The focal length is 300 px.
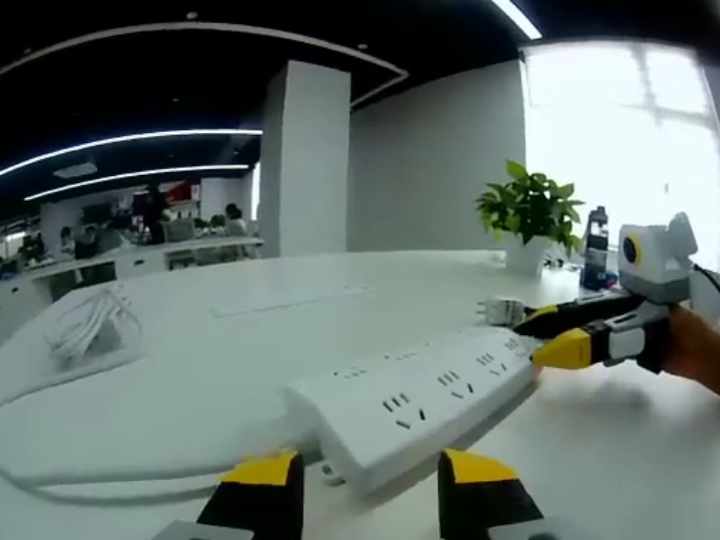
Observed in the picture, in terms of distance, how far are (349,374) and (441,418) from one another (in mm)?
60

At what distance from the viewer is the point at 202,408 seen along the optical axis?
0.181 metres

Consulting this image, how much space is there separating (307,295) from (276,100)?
110.95 inches

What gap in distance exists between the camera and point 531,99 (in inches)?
76.83

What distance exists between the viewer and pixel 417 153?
2995 mm

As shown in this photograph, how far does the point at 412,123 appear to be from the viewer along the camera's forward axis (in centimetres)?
301.0

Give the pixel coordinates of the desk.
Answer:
(636, 457)

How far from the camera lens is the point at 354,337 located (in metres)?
0.325

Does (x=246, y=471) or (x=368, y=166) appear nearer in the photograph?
(x=246, y=471)

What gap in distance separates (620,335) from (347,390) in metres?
0.205

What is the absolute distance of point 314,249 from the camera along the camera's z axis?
2762mm

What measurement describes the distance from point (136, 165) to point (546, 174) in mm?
5736

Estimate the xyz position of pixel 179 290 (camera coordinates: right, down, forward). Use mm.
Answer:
(-380, 30, 561)

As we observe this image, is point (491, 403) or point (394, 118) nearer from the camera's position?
point (491, 403)

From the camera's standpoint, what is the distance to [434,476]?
0.128m

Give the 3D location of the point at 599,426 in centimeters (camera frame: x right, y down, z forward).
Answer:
(17.3, 10.3, 14.5)

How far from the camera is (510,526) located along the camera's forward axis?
5.1 cm

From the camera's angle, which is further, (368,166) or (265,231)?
(368,166)
